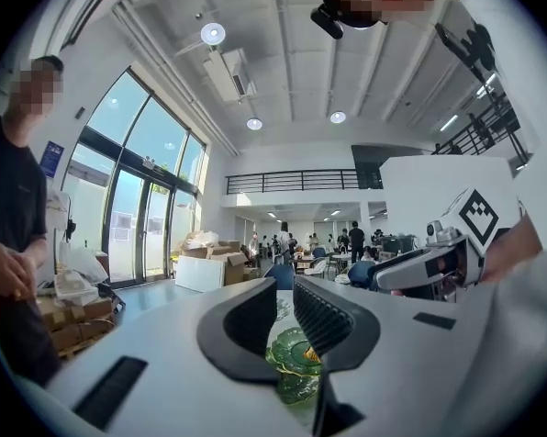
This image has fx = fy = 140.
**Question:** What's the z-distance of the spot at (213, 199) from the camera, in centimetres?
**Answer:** 434.4 centimetres

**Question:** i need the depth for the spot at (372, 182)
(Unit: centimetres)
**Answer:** 421.4 centimetres

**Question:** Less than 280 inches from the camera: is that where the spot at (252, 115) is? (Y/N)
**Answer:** Y

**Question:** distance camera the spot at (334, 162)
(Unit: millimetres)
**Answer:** 4460 millimetres

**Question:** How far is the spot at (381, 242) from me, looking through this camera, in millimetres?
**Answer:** 3211 millimetres

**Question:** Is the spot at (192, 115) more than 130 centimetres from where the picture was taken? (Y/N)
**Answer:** Y

